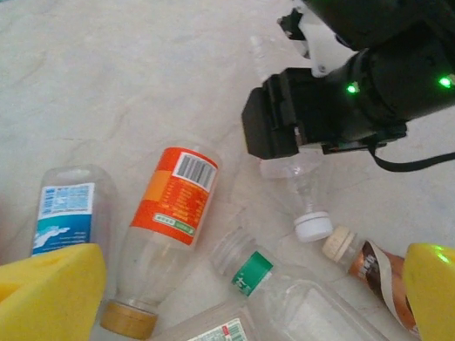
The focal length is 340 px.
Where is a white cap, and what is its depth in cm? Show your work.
Position in the image: (313, 227)
Edge pixels: (296, 231), (330, 222)
Size in the image = √((330 - 296)² + (231 - 222)²) = 35 px
Actual size ≈ 3.1 cm
Depth = focal length × actual size / size in the image = 340 × 3.1 / 35 = 30.1 cm
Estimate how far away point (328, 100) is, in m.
0.25
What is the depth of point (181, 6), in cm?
49.4
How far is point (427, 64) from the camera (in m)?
0.18
